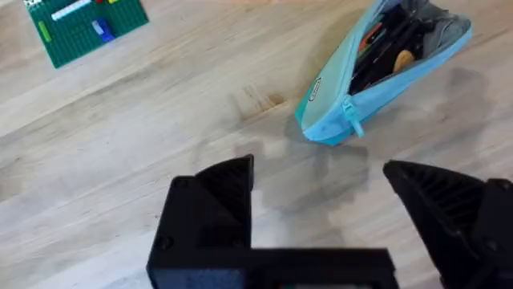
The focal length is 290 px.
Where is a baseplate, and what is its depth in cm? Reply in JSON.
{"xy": [75, 40], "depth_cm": 44.6}
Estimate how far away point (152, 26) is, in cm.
44.2
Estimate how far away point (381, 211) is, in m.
0.42
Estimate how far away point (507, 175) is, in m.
0.42
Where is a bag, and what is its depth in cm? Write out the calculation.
Position in the image: (332, 111)
Edge pixels: (348, 34), (400, 93)
Span in pixels = √((400 - 348)² + (93 - 34)²) = 79 px
Actual span ≈ 9.6 cm
Depth = focal length × actual span / span in pixels = 290 × 9.6 / 79 = 35.2 cm
